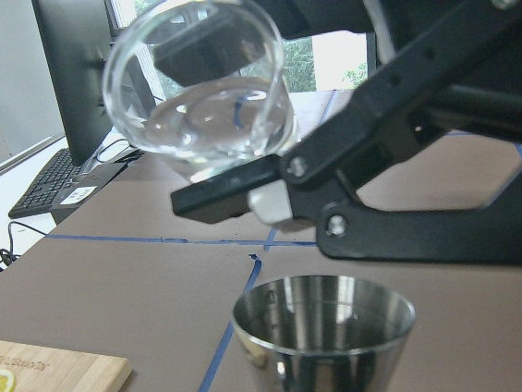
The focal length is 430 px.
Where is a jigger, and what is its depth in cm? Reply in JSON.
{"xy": [306, 360], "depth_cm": 17.1}
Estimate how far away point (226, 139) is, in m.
0.13
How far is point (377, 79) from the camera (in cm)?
10.7
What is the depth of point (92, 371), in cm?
43.9
